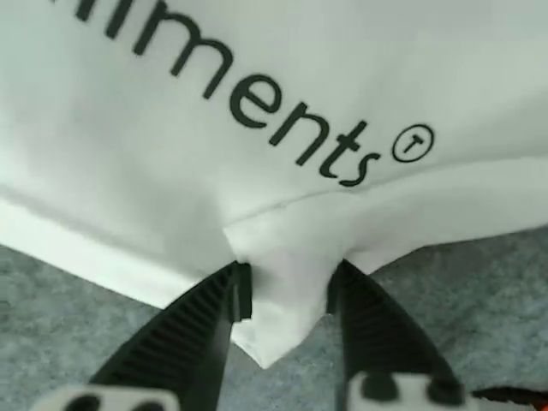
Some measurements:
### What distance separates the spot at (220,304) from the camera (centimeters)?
Roughly 10.9 cm from the viewpoint.

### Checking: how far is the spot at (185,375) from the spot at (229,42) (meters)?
Best guess: 0.076 m.

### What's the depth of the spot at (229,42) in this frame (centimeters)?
It's roughly 9.2 cm from the lens.

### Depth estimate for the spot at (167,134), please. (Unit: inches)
The spot at (167,134) sits about 4.2 in away.

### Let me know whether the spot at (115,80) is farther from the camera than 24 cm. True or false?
false

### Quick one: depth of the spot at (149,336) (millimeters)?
Somewhere near 95 mm.

